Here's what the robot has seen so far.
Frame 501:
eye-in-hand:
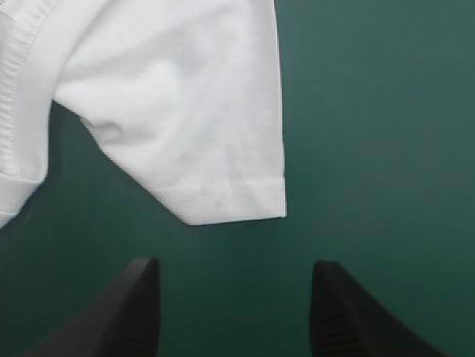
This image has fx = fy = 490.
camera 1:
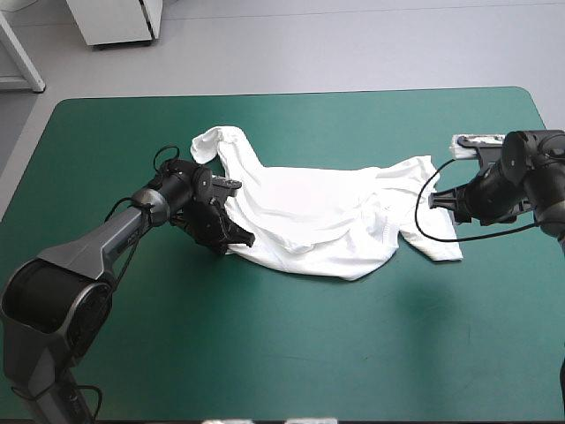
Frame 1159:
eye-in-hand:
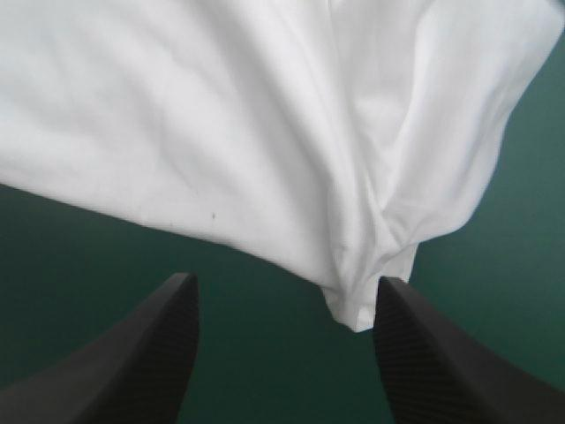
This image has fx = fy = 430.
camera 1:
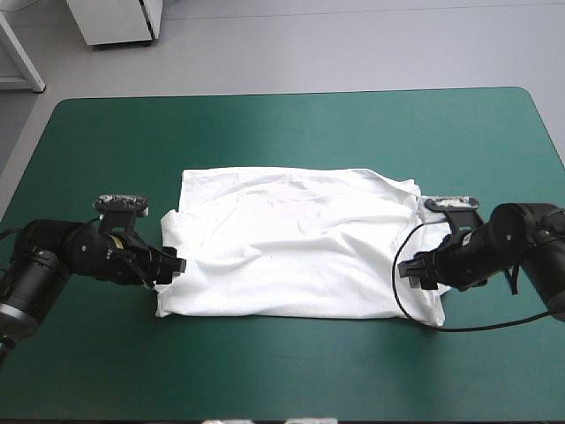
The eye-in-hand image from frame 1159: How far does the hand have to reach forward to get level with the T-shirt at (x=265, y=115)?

11.1 cm

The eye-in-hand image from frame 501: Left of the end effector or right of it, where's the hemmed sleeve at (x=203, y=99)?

Left

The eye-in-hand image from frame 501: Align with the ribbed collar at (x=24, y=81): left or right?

Left

